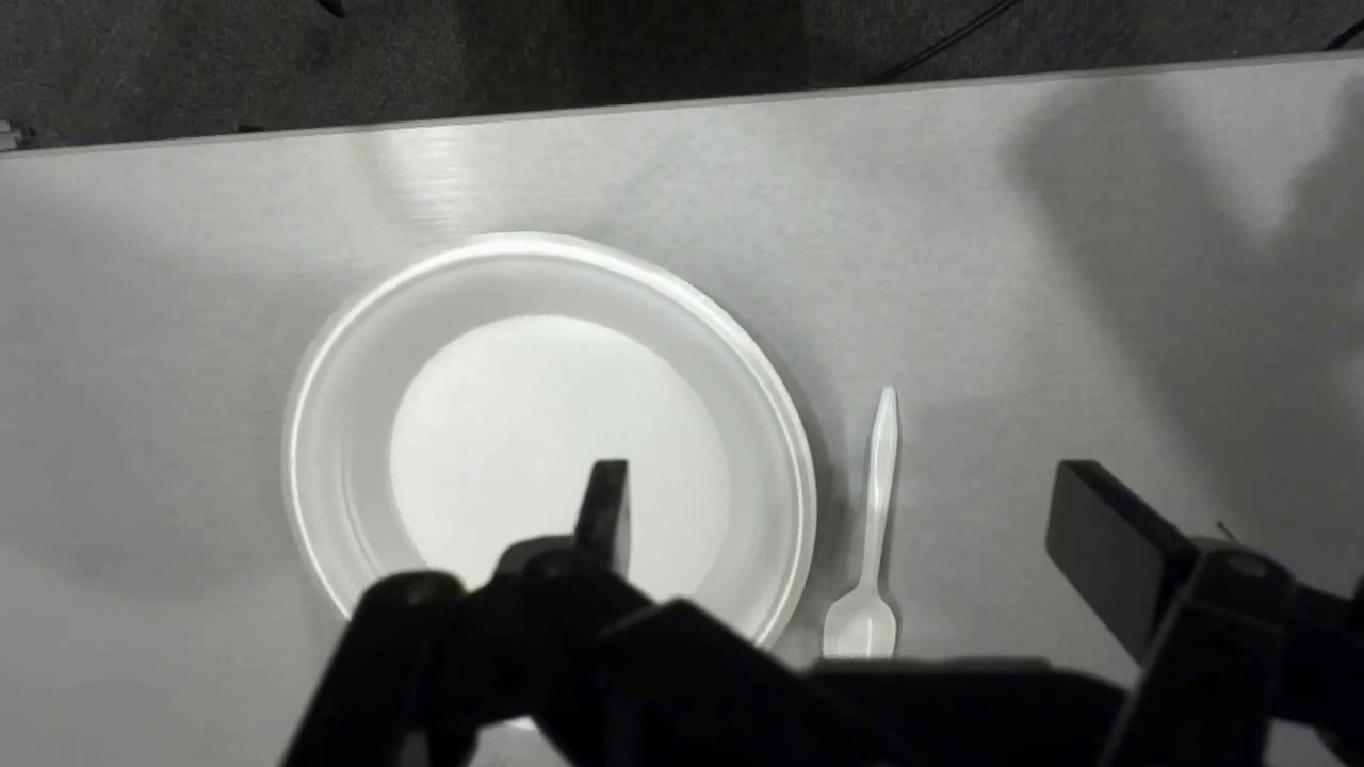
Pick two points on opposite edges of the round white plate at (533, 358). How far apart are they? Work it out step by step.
Real size ≈ 21.7 cm
Edges: (288, 413), (808, 450)
Apparent size = √((808 − 288)² + (450 − 413)²) = 521 px
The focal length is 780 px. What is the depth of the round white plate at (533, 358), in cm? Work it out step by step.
Distance from the camera = focal length × real size ÷ apparent size = 780 × 21.7 ÷ 521 = 32.5 cm
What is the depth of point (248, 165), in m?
0.32
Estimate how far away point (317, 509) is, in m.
0.34
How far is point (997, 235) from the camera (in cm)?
29.4
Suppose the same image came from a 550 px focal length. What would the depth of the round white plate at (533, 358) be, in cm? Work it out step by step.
Distance from the camera = focal length × real size ÷ apparent size = 550 × 21.7 ÷ 521 = 22.9 cm
